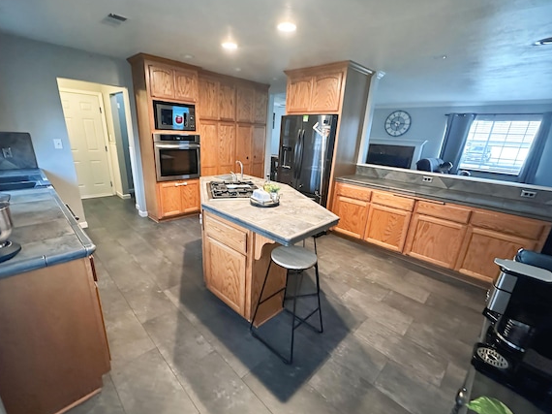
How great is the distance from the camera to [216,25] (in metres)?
2.24

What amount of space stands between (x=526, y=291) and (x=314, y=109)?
3.22m

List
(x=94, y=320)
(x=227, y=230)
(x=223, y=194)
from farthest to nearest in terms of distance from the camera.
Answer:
(x=223, y=194) > (x=227, y=230) > (x=94, y=320)

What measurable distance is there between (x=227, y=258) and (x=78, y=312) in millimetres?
982

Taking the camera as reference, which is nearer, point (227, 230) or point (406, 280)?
point (227, 230)

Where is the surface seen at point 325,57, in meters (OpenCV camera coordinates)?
(0.59, -1.79, 3.06)

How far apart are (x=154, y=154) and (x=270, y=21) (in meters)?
2.37

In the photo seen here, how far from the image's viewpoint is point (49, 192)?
7.23ft

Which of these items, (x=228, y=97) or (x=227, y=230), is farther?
(x=228, y=97)

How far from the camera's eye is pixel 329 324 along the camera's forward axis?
6.66 feet

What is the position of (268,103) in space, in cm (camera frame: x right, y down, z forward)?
(-17, -213, 516)

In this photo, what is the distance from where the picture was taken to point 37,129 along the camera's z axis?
2.91m

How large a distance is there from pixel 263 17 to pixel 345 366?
2702 mm

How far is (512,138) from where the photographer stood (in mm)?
6146

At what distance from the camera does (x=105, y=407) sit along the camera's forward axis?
4.20 feet

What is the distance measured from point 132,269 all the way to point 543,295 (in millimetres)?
3017

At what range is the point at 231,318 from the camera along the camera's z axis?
6.56 ft

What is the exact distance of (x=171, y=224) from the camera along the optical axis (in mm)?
3879

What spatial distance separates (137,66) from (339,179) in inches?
128

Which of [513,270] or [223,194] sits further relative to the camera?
[223,194]

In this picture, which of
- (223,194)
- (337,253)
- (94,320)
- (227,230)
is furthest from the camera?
(337,253)

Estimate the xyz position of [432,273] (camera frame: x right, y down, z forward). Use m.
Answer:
(1.82, 0.79, 2.97)

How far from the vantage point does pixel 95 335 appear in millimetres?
1293
